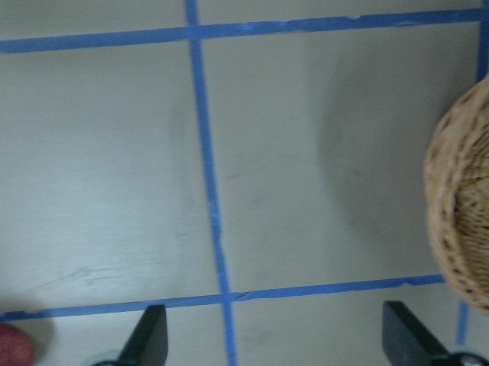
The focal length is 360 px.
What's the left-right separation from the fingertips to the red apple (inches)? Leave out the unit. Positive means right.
-8.9
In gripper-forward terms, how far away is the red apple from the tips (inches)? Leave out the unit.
6.2
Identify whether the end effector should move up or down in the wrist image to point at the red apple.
down
